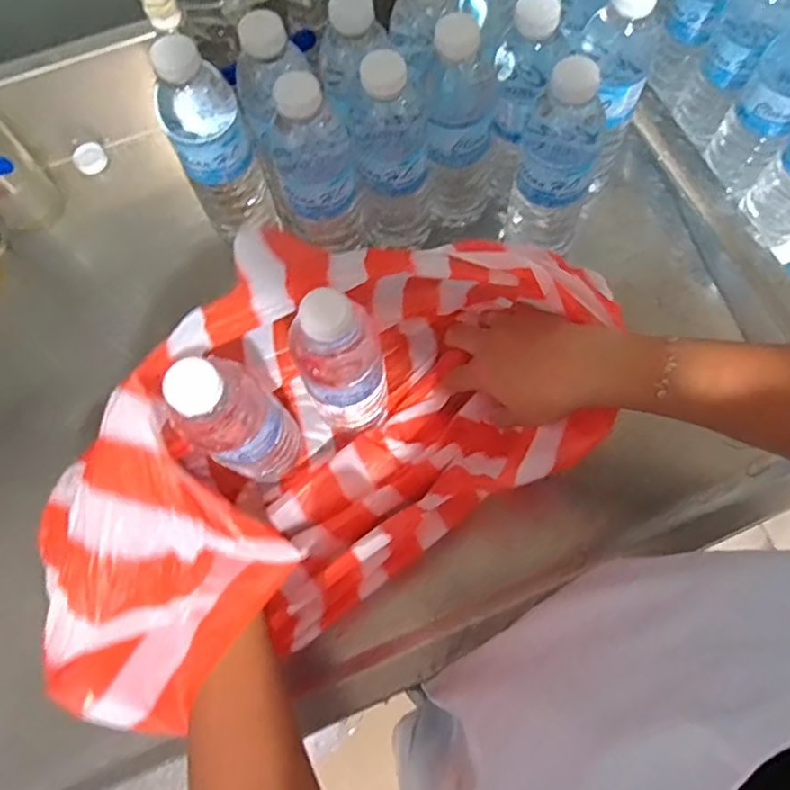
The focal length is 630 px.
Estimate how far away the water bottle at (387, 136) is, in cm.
51.0
